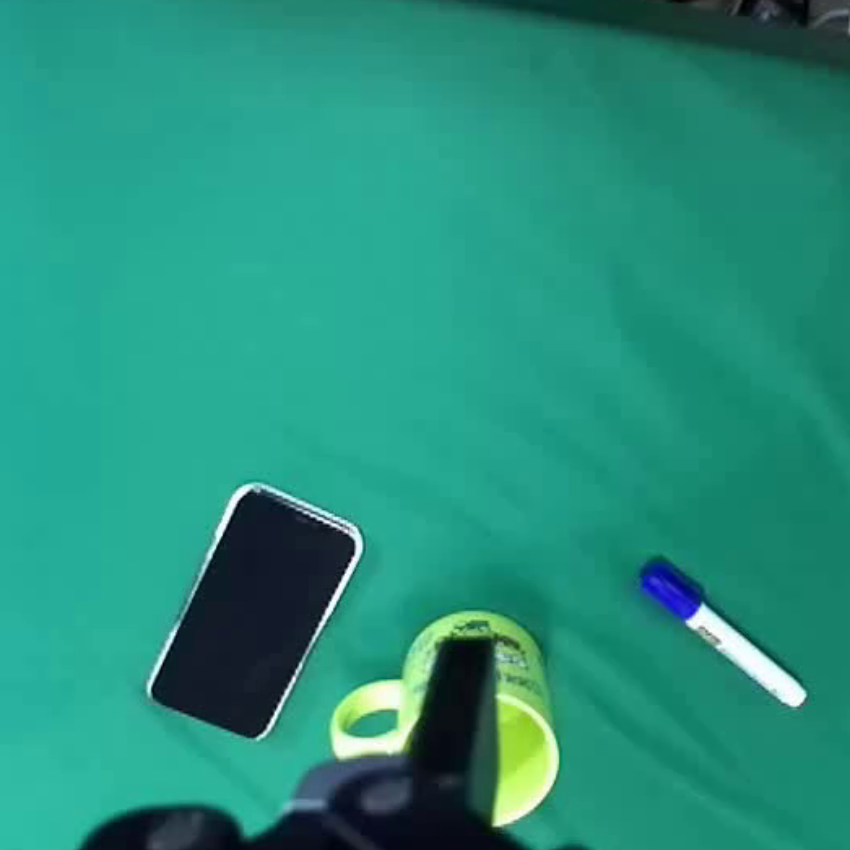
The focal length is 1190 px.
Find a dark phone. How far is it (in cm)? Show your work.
Location: (288, 550)
Edge pixels: (195, 585), (313, 640)
Apparent size = √((313 − 195)² + (640 − 585)²) = 130 px
Real size ≈ 7.2 cm
Distance = focal length × real size / apparent size = 1190 × 7.2 / 130 = 65.9 cm
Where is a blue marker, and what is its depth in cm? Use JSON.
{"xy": [663, 579], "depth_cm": 68.8}
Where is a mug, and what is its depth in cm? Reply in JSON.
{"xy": [519, 660], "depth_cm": 66.1}
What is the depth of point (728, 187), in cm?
61.4
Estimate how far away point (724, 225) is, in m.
0.62
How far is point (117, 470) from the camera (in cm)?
64.0
